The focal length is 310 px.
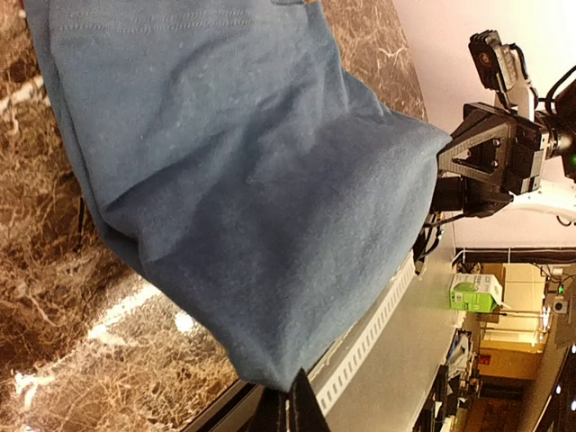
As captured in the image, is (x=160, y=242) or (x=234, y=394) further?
(x=234, y=394)

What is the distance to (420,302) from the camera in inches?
19.33

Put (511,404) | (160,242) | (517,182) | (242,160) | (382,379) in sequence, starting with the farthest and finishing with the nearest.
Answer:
(511,404) > (382,379) > (517,182) > (242,160) > (160,242)

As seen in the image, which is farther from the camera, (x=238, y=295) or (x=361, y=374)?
(x=361, y=374)

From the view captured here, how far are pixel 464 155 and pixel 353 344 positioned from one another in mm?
227

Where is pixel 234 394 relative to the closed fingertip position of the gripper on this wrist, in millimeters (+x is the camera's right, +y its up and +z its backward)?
(-35, -72, -100)

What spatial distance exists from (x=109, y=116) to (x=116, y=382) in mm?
138

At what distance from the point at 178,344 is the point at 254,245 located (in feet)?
0.301

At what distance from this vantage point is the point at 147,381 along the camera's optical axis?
14.7cm

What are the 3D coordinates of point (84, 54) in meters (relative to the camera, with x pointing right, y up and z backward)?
(-0.097, 0.080, -0.116)

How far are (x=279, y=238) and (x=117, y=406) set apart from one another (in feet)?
0.429

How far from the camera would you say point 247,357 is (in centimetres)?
8.1

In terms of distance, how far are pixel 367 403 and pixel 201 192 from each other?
1.165 ft

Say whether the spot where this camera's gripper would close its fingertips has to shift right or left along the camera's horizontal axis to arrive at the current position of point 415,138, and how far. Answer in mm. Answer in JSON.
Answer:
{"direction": "right", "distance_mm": 94}

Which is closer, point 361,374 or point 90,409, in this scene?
point 90,409

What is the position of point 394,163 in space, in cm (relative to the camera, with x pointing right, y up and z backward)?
(6.7, 3.1, -17.1)

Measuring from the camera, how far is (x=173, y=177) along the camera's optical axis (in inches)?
5.75

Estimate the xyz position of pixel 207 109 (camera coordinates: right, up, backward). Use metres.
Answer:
(-0.043, 0.063, -0.170)

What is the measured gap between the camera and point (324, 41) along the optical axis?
0.255 meters

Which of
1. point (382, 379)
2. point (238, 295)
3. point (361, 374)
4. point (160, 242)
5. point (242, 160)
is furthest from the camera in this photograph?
point (382, 379)

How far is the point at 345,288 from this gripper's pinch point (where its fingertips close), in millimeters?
43

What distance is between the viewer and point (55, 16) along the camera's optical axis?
10.2cm

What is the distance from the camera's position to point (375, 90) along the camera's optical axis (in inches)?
14.98

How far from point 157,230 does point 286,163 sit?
3.36 inches

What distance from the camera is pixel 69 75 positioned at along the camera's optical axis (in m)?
0.113

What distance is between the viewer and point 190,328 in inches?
6.77

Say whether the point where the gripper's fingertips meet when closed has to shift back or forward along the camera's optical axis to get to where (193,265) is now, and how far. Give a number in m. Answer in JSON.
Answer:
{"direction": "forward", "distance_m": 0.020}
